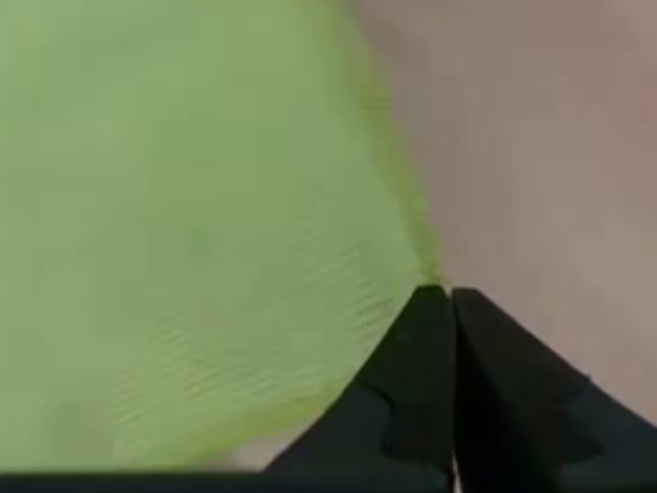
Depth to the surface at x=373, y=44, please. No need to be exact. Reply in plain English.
The z-distance from the camera to the surface at x=373, y=44 is 15cm.

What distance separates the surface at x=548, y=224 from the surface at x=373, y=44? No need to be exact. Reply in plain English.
The distance from the surface at x=548, y=224 to the surface at x=373, y=44 is 6cm.

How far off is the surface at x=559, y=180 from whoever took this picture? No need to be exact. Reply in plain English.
Along the camera's viewing axis, the surface at x=559, y=180 is 17cm out.

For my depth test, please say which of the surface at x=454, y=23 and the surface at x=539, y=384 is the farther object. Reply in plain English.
Looking at the surface at x=454, y=23 and the surface at x=539, y=384, the one further back is the surface at x=454, y=23.

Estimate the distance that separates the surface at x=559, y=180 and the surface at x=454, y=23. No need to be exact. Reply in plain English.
A string stretched from the surface at x=559, y=180 to the surface at x=454, y=23 would measure 5cm.

